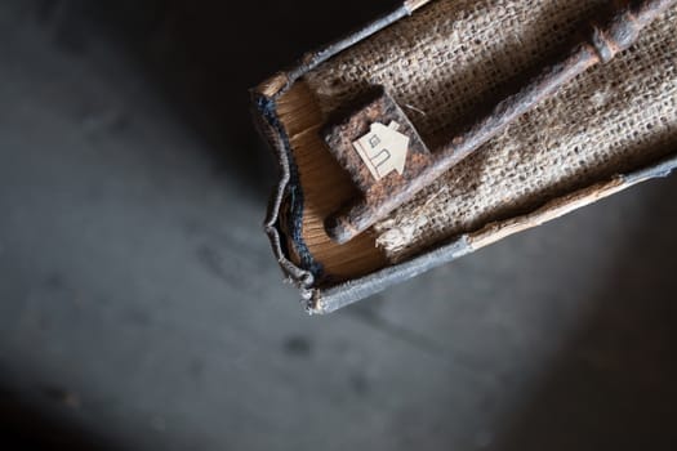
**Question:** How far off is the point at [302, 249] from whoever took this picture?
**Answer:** 11.5 inches, roughly.

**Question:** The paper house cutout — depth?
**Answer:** That's 10.8 inches.

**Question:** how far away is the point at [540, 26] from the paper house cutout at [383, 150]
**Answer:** The distance is about 2.0 inches.

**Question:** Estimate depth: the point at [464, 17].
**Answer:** Its depth is about 11.0 inches.

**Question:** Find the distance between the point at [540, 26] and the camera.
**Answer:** Its depth is about 11.0 inches.

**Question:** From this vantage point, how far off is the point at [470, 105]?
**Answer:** It's about 11.1 inches away.

